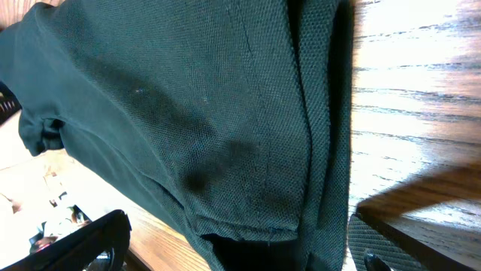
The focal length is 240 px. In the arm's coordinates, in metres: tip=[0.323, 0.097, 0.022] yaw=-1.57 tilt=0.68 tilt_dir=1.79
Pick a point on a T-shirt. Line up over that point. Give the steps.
T-shirt: at (188, 92)
Spot straight below the gripper: (243, 218)
Error right in the image ≈ -0.047 m
Error up in the image ≈ 0.035 m
Image right, in the arm's axes = (cos(yaw), sin(yaw)) = (cos(-1.57), sin(-1.57)) = (0.001, -1.000)
Image up, in the arm's axes = (-sin(yaw), cos(yaw)) = (1.000, 0.001)
Move = error right * image right + error up * image up = -0.047 * (0.001, -1.000) + 0.035 * (1.000, 0.001) = (0.035, 0.047) m
Target = tip + move = (0.323, 0.097) + (0.035, 0.047) = (0.358, 0.144) m
Length of the move = sqrt(0.035^2 + 0.047^2) = 0.059 m
Already lined up (within 0.02 m)? 0.059 >= 0.02, so no
